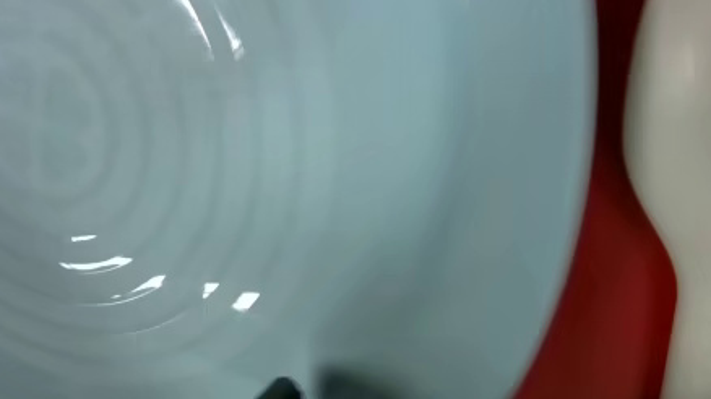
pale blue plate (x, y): [190, 163]
